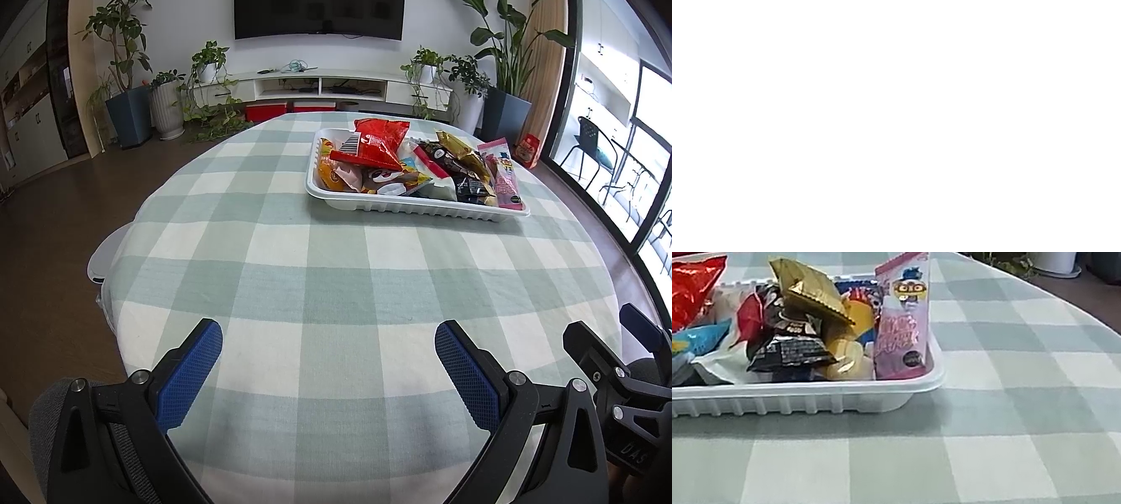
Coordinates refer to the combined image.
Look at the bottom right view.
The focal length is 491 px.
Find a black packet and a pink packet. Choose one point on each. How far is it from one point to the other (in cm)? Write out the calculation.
Black packet: at (787, 354), depth ≈ 28.1 cm
Pink packet: at (907, 322), depth ≈ 28.8 cm
Offset in the image plane ≈ 7.5 cm
Depth offset = 28.8 − 28.1 = 0.7 cm
Distance = √(offset in the image plane² + depth offset²) = √(7.5² + 0.7²) = 7.5 cm
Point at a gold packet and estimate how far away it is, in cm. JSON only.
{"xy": [811, 294], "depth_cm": 29.3}
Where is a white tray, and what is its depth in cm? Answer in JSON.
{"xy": [735, 400], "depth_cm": 28.1}
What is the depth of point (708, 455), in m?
0.266
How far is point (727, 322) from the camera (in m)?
0.352
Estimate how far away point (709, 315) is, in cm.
35.7
